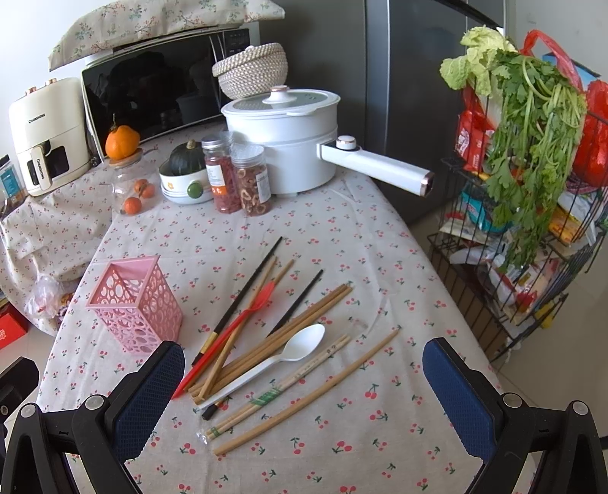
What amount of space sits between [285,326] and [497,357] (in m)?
0.46

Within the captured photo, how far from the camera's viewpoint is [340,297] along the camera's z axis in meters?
0.36

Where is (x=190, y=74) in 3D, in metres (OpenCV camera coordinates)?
(-0.296, -0.466, 0.574)

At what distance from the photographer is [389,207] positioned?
1.709ft

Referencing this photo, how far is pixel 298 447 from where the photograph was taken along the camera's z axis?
0.730 ft

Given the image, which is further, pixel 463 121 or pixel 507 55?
pixel 463 121

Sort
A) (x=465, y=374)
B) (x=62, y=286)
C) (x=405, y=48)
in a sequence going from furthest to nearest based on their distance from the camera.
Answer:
(x=62, y=286)
(x=405, y=48)
(x=465, y=374)

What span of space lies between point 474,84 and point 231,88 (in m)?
0.49

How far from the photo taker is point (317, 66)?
2.296 ft

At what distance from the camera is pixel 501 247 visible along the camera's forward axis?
40.5 cm

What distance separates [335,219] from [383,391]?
0.32 m

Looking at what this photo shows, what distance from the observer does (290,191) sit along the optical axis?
0.54 metres

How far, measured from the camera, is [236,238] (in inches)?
18.67

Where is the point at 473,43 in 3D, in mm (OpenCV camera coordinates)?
(238, -301, 263)

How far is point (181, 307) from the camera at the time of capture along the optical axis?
36.6 cm

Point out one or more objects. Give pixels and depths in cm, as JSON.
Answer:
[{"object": "black chopstick", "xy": [243, 292], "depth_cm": 37.8}, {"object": "cherry-print tablecloth", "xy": [304, 243], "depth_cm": 45.5}, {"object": "bowl", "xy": [182, 189], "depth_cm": 52.3}]

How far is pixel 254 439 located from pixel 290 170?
43.8cm

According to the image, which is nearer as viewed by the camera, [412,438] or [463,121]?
[412,438]
